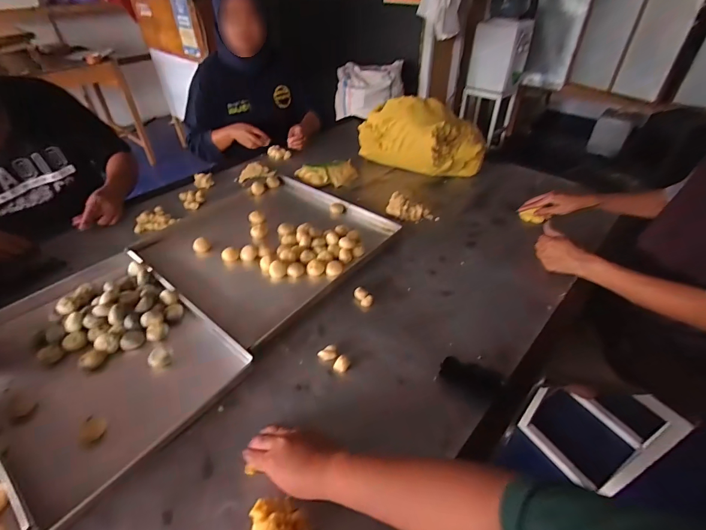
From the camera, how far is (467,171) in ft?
3.955

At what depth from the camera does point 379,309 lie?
0.763 meters

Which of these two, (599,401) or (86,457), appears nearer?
(86,457)

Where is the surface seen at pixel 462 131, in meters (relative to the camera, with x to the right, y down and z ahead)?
(0.362, -0.441, 1.183)

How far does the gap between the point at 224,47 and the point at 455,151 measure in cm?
90.9

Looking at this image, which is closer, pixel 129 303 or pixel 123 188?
pixel 129 303

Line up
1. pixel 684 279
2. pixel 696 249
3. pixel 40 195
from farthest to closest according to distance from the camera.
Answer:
1. pixel 40 195
2. pixel 684 279
3. pixel 696 249

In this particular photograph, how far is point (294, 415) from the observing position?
1.937 ft

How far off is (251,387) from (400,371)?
0.862 feet

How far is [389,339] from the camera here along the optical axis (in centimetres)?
70.3

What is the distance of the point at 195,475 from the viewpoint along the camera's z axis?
1.721 ft

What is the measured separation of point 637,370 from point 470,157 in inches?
28.84

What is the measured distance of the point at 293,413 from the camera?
0.593 meters

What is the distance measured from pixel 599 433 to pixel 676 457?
1.447 ft

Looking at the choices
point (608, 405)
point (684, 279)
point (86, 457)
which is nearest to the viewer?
point (86, 457)

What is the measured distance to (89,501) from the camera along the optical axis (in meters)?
0.495

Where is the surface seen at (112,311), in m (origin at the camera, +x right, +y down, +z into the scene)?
(-0.468, 0.090, 0.698)

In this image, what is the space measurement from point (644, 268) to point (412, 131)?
73.0cm

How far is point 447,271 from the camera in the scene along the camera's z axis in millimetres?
838

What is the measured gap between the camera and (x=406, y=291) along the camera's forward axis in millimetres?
799

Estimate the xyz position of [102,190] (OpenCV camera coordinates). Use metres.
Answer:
(-0.710, -0.212, 1.020)

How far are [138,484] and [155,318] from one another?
0.302 m

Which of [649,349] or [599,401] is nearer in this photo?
[649,349]
